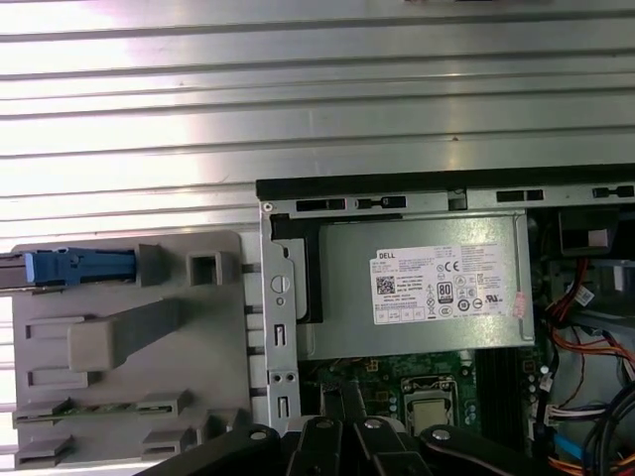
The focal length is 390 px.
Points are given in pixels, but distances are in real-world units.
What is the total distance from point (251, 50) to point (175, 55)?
0.08m

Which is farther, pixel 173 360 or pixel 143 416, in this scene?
pixel 173 360

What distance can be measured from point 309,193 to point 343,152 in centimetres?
18.6

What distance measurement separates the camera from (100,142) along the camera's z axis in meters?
0.38

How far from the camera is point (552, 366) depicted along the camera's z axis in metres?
0.35

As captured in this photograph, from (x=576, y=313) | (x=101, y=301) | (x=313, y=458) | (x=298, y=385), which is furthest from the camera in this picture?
(x=101, y=301)

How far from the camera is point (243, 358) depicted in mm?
372

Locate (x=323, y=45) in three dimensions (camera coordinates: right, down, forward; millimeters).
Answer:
(6, -197, 389)

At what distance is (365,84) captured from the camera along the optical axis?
0.39 metres

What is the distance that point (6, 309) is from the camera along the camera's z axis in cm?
37.3

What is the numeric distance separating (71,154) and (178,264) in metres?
0.15

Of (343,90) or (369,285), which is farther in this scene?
(343,90)

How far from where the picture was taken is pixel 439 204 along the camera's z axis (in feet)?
0.71

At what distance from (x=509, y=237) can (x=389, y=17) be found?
0.921 feet

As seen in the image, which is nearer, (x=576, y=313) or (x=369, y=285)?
(x=369, y=285)

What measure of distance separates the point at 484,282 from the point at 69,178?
1.249 ft

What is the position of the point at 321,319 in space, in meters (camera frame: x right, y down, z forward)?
(0.002, 0.041, 0.211)

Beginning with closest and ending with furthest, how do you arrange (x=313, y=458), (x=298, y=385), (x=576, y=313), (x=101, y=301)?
(x=313, y=458) < (x=298, y=385) < (x=576, y=313) < (x=101, y=301)

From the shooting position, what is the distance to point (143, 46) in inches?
15.13

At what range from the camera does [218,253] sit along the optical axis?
33.6cm

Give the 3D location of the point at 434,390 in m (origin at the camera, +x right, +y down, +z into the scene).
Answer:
(0.107, 0.135, 0.358)

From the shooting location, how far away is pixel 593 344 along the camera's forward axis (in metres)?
0.34

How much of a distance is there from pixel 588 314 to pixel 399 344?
0.22m
